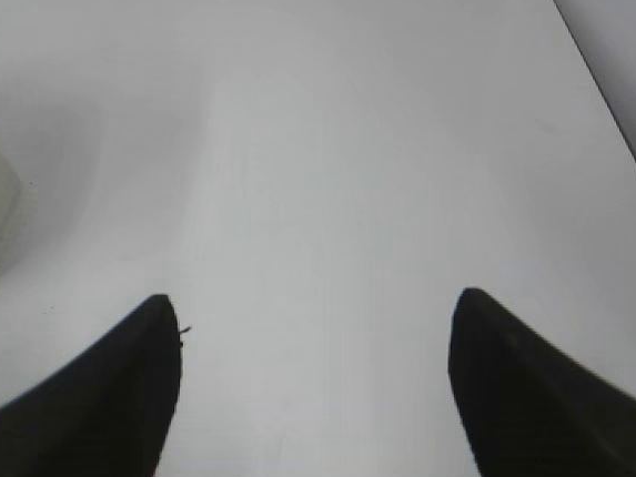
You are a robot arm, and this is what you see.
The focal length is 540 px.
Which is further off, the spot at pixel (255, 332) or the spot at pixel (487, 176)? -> The spot at pixel (487, 176)
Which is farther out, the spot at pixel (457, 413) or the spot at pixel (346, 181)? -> The spot at pixel (346, 181)
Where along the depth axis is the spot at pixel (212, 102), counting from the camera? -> Approx. 47.3 cm
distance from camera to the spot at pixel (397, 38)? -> Approx. 52.4 cm
